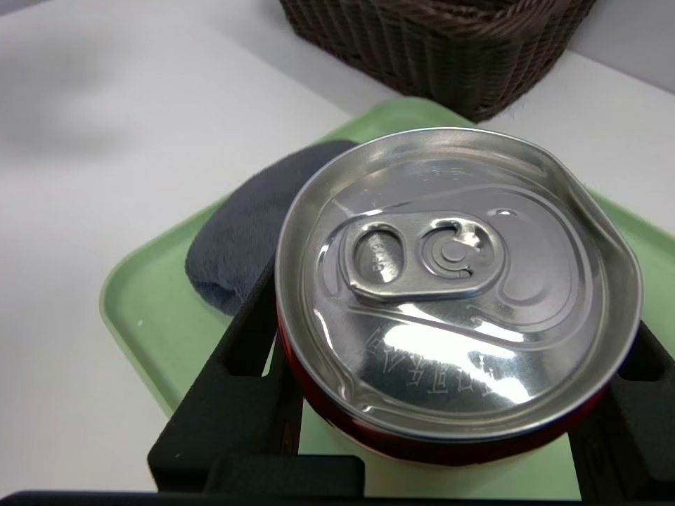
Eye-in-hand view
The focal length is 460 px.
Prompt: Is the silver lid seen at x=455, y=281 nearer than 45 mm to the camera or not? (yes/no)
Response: No

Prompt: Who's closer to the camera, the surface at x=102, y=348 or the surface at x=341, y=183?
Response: The surface at x=341, y=183

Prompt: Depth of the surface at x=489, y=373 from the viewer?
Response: Roughly 77 mm

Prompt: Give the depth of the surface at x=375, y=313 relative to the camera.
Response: Roughly 86 mm

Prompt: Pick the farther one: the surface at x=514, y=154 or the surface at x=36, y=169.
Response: The surface at x=36, y=169

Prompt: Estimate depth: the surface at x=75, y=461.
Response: Roughly 228 mm

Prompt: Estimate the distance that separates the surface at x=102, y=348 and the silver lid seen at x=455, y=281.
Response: Roughly 240 mm

